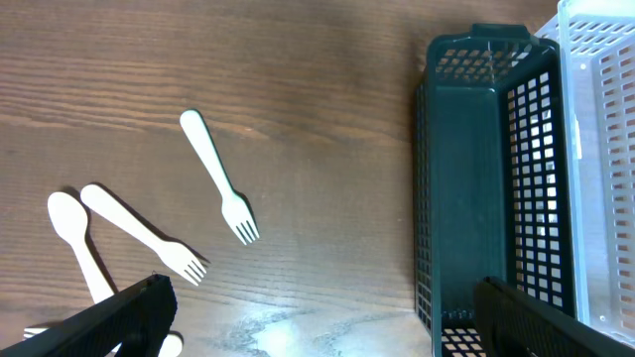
Question: Q: distance between the spot at pixel [420, 38] and the spot at pixel [425, 107] (cm)? Format: JSON
Answer: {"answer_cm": 11.6}

Question: Q: distance between the spot at pixel [224, 275] and the spot at pixel [442, 254] (cm)? Format: JSON
Answer: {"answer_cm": 23.7}

Question: Q: distance between the spot at pixel [116, 137] and the spot at pixel [154, 260] (cm)? Format: JSON
Answer: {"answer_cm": 14.1}

Question: Are the camera and the spot at pixel [420, 38] separated by more than 65 cm? Format: JSON
Answer: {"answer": false}

Question: Work out how far the spot at pixel [442, 254] is from the camera's viewpoint. Report lengths in cm. Format: JSON
Answer: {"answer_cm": 35.3}

